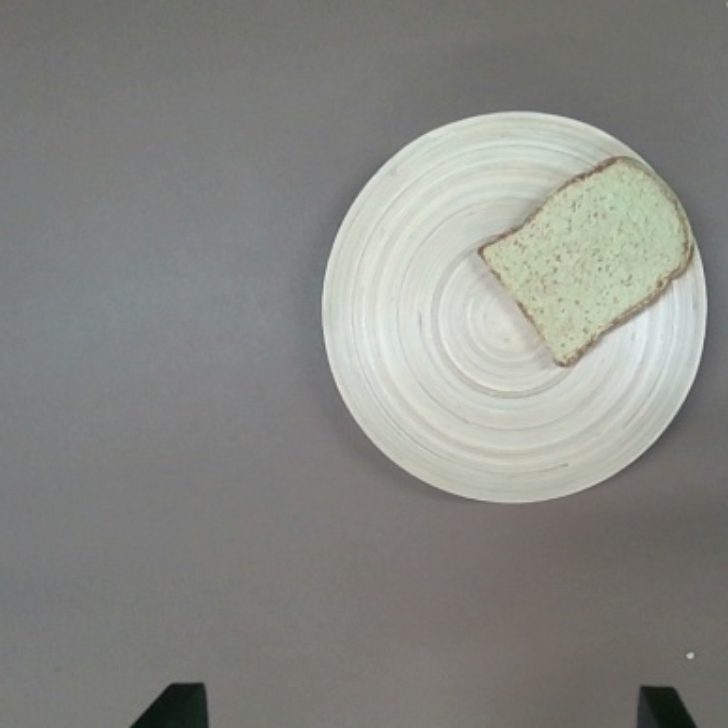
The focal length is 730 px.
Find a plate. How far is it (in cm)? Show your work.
Position in the image: (448, 379)
Edge pixels: (412, 142), (608, 476)
Size in pixels = √((608 − 412)² + (476 − 142)²) = 387 px
Real size ≈ 30.4 cm
Distance from the camera = focal length × real size ÷ size in pixels = 730 × 30.4 ÷ 387 = 57.3 cm
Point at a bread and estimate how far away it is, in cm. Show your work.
Position in the image: (599, 253)
Edge pixels: (522, 309), (673, 193)
Size in pixels = √((673 − 522)² + (309 − 193)²) = 190 px
Real size ≈ 14.1 cm
Distance from the camera = focal length × real size ÷ size in pixels = 730 × 14.1 ÷ 190 = 54.2 cm
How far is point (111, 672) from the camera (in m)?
0.668
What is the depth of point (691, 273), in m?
0.559
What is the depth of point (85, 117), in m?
0.595
